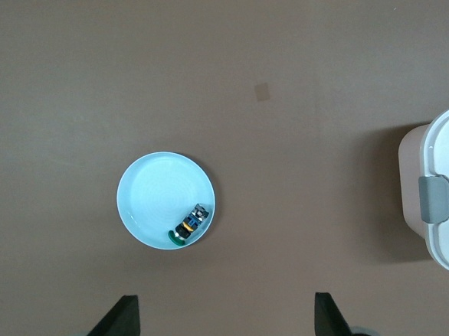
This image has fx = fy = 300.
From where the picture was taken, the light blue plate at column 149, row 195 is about 22.3 inches away.
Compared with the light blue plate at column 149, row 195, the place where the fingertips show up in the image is lower.
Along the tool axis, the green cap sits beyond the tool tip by 14.5 inches.
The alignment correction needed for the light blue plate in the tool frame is 7.0 inches left and 0.4 inches up.
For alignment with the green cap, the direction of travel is left.
